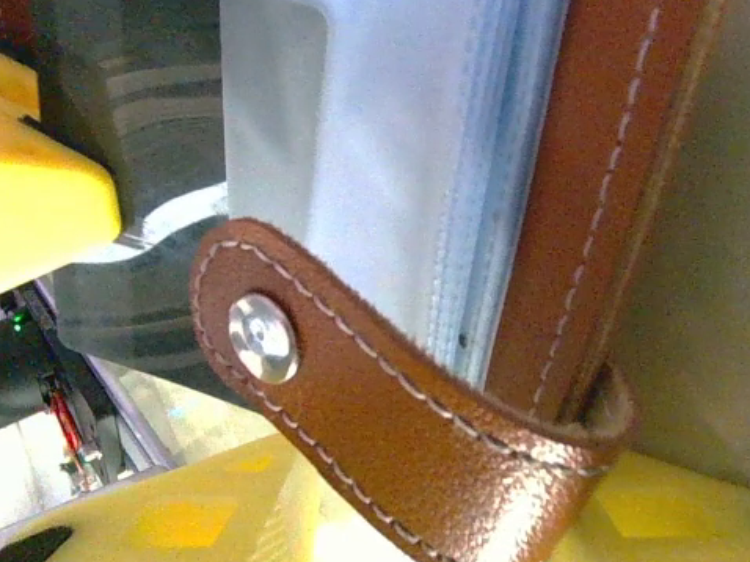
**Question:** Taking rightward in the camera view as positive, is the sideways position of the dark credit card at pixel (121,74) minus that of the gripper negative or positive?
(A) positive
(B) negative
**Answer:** (B) negative

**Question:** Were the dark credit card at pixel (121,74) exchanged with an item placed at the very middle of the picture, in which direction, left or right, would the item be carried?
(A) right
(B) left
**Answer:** (B) left

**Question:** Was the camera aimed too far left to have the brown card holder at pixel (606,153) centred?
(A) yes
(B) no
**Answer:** (A) yes

